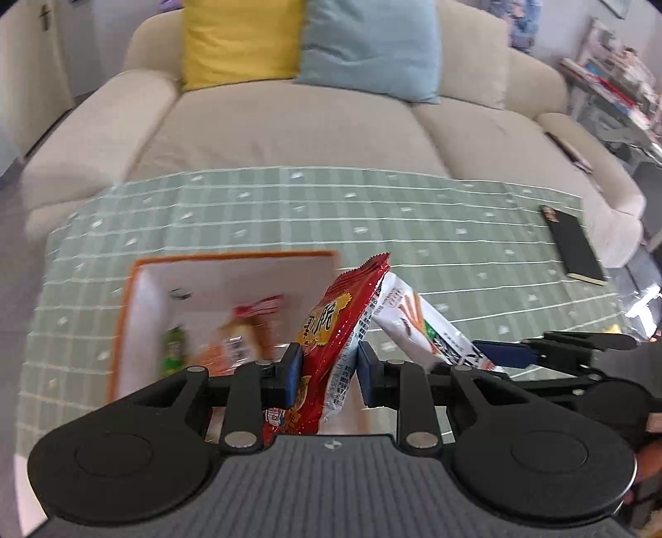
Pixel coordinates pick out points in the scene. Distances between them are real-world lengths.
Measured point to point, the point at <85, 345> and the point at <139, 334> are 14.4 cm apart.
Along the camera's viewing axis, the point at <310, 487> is 4.7 cm out.
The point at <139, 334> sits 27.5 cm from the camera.
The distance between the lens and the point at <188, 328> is 35.5 cm.
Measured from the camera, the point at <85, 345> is 31.3 cm away.
